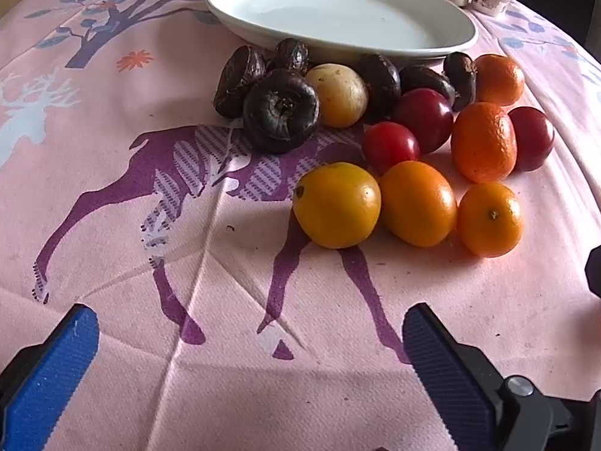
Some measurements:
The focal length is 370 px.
(1) need width of the yellow fruit @ [337, 203]
Options: 3.6 cm | 5.2 cm | 2.5 cm | 7.4 cm
Solution: 3.6 cm
(2) Edge to edge, how wide is the dark wrinkled fruit @ [283, 102]?
Options: 6.6 cm | 14.3 cm | 4.5 cm | 9.7 cm
Solution: 4.5 cm
(3) Camera distance of the white plate @ [343, 12]?
Options: 34.3 cm | 24.4 cm | 17.4 cm
Solution: 34.3 cm
(4) Which is farther out, the yellow fruit @ [337, 203] or the dark round fruit @ [376, 69]?
Options: the dark round fruit | the yellow fruit
Solution: the dark round fruit
(5) Range to the dark wrinkled fruit @ [283, 102]?
Options: 9.1 cm | 19.4 cm
Solution: 19.4 cm
